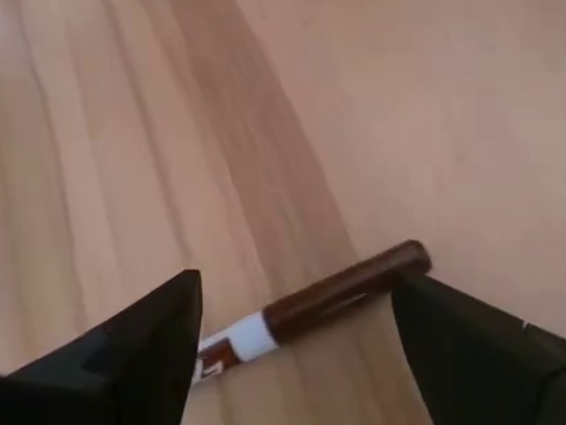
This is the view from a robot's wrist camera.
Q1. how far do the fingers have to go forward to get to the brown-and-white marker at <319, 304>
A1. 0.6 centimetres

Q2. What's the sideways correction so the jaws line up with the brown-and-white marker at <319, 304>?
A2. Right by 0.5 centimetres

